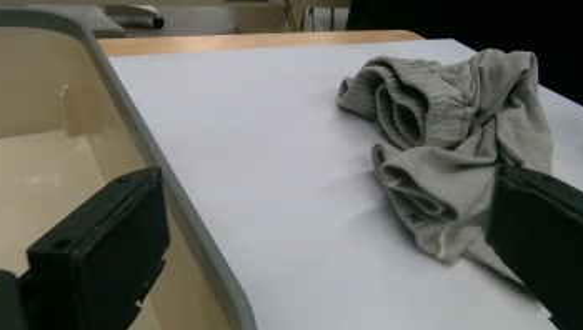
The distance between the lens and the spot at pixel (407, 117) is 33.6 centimeters.
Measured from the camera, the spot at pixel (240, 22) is 212.9 centimeters away.
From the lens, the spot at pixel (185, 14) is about 222.1 centimeters away.
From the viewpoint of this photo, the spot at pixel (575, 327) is 7.0 centimeters away.
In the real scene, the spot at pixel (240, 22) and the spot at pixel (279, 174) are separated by 205.1 centimeters, point to point.
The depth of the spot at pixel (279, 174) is 28.8 centimeters.
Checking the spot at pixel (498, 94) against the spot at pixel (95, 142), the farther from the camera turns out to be the spot at pixel (498, 94).
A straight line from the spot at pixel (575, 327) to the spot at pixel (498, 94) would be 28.5 centimeters long.
